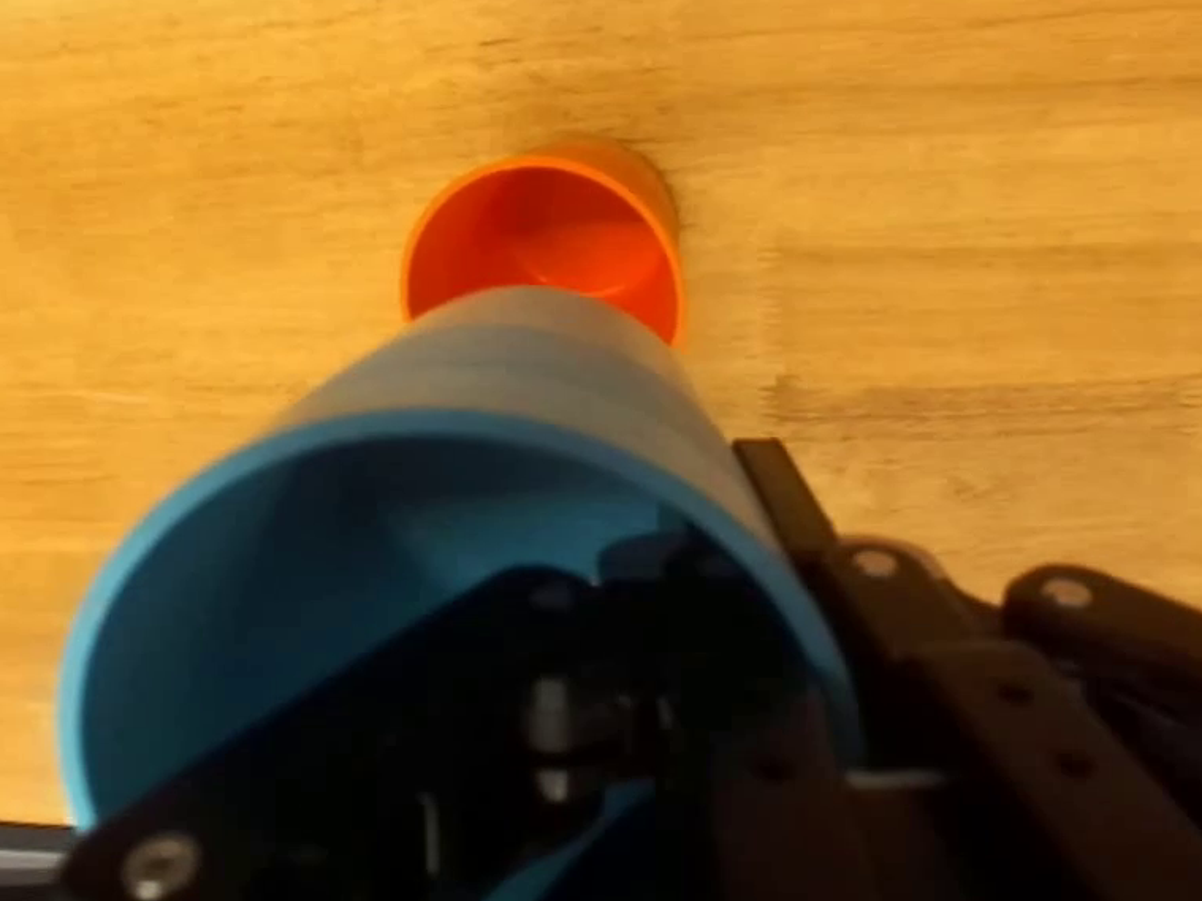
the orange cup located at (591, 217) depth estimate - 15 inches
